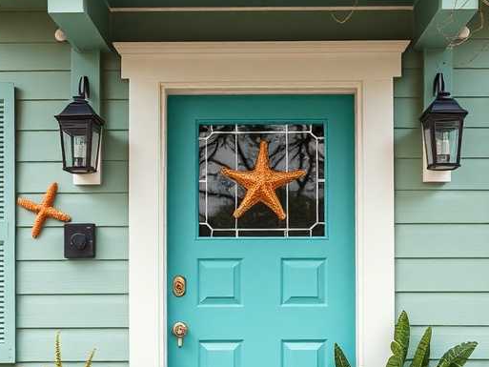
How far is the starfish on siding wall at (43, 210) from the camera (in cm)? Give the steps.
Edge pixels: (17, 204), (58, 186)
Physical span ≈ 20.2 cm
Span in the image = √((58 − 17)² + (204 − 186)²) = 45 px
Focal length ≈ 920 px
Depth = focal length × physical span ÷ span in the image = 920 × 20.2 ÷ 45 = 413.0 cm
